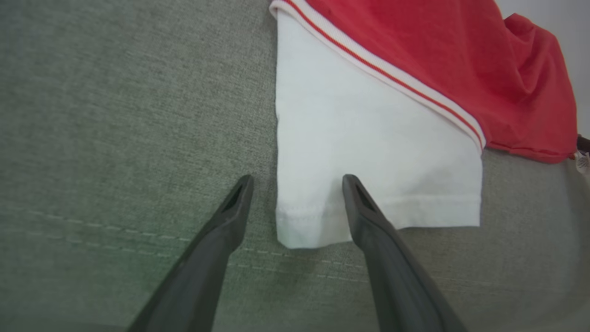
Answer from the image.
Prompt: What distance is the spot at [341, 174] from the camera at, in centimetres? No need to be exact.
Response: Depth: 12 centimetres.

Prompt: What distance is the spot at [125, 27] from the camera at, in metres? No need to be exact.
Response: Looks like 0.09 metres.

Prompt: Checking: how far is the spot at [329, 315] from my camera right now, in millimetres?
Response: 121 millimetres or so.

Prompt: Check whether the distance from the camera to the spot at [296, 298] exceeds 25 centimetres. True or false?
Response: false

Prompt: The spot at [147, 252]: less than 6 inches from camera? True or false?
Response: true

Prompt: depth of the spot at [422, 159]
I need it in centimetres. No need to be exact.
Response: That's 13 centimetres.

